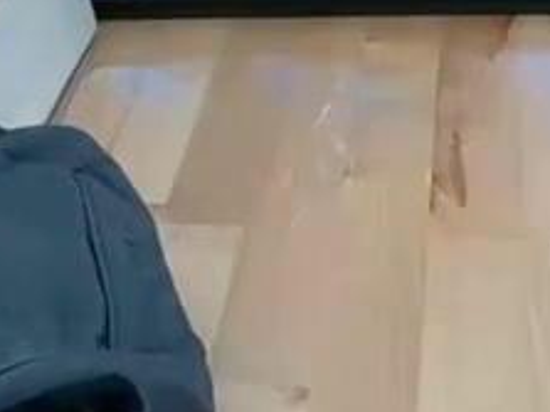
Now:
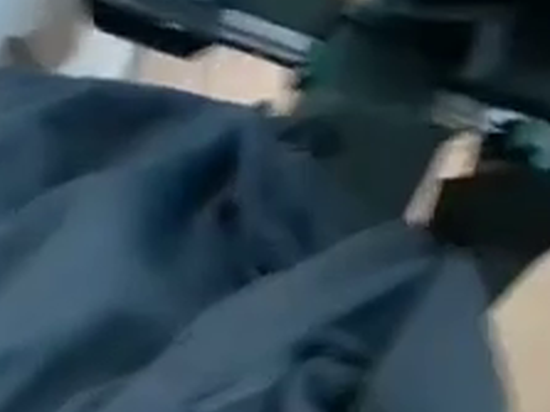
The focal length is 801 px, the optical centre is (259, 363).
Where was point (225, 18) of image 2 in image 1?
moved
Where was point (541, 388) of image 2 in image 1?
[371, 390]
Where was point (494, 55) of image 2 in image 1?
moved
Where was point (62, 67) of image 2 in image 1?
out of view
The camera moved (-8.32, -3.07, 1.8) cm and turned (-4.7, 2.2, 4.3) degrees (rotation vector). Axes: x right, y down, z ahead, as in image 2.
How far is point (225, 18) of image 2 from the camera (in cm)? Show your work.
In image 1: it moved, so can't triangulate
Depth by eye ≈ 15.7 cm
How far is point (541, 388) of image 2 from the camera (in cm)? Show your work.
In image 1: (371, 390)
Lens distortion: small
With the camera's turn undone = (371, 390) rotated by (4.7, -2.2, -4.3) degrees = (339, 317)
Shift in x = 339 − 541 = -202 px
Pixels from centre = 339 − 259 = 80 px
Depth = (focal length × move right − pixels from centre × move ahead) / shift = (801 × (-8.32) − 80 × 1.8) / (-202) = (-6664.32 − 144) / (-202) = -6808.32 / (-202) = 33.7 cm
